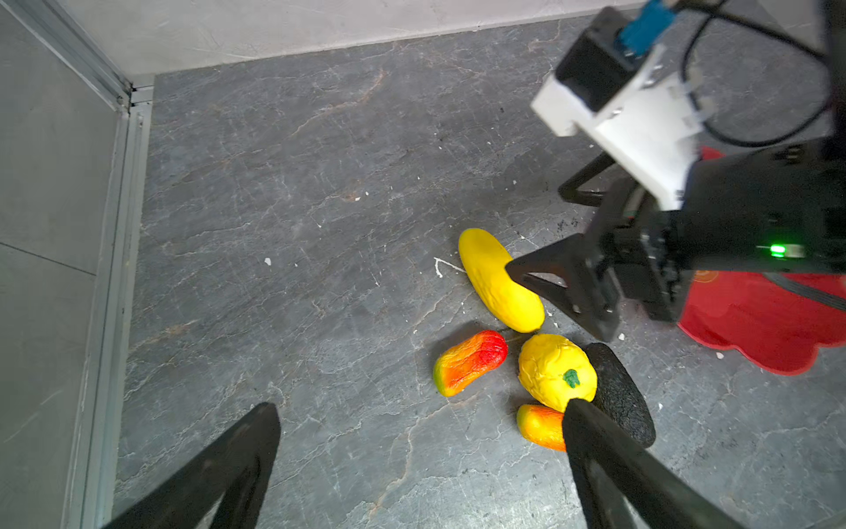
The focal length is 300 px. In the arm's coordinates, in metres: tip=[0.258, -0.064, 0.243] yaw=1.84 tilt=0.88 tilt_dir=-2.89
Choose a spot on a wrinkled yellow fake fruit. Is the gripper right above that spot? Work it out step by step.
Wrinkled yellow fake fruit: pixel (556, 370)
Going straight down, the gripper lands at: (416, 401)
Offset right in the image: about 0.127 m
Offset up in the image: about 0.024 m
Image right, in the arm's axes = (cos(yaw), sin(yaw)) = (cos(1.84), sin(1.84)) = (-0.266, 0.964)
Image up, in the arm's axes = (-sin(yaw), cos(yaw)) = (-0.964, -0.266)
Move = offset right * image right + offset up * image up = 0.127 * (-0.266, 0.964) + 0.024 * (-0.964, -0.266) = (-0.057, 0.116) m
Target = tip + move = (0.258, -0.064) + (-0.057, 0.116) = (0.201, 0.052) m
Distance to move = sqrt((-0.057)^2 + 0.116^2) = 0.129 m
Lined up (within 0.02 m)? 0.129 >= 0.02, so no
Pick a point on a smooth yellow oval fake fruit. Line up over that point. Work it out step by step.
Smooth yellow oval fake fruit: pixel (512, 302)
Going straight down, the gripper lands at: (416, 401)
Offset right in the image: about 0.100 m
Offset up in the image: about 0.088 m
Image right, in the arm's axes = (cos(yaw), sin(yaw)) = (cos(1.84), sin(1.84)) = (-0.266, 0.964)
Image up, in the arm's axes = (-sin(yaw), cos(yaw)) = (-0.964, -0.266)
Move = offset right * image right + offset up * image up = 0.100 * (-0.266, 0.964) + 0.088 * (-0.964, -0.266) = (-0.111, 0.073) m
Target = tip + move = (0.258, -0.064) + (-0.111, 0.073) = (0.147, 0.009) m
Distance to move = sqrt((-0.111)^2 + 0.073^2) = 0.133 m
Already lined up (within 0.02 m)? 0.133 >= 0.02, so no
